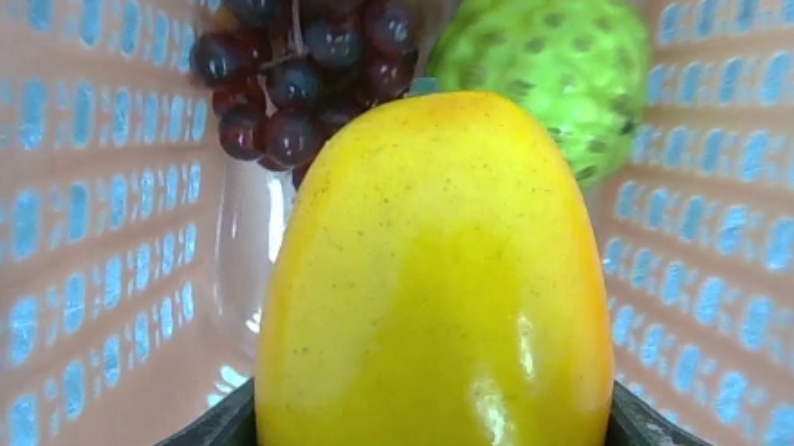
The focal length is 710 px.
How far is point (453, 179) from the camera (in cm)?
9.5
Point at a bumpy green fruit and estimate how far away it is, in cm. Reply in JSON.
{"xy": [558, 42], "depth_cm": 20.3}
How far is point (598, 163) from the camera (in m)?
0.222
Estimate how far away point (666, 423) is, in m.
0.111
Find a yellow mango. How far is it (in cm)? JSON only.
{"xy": [433, 374], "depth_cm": 9.1}
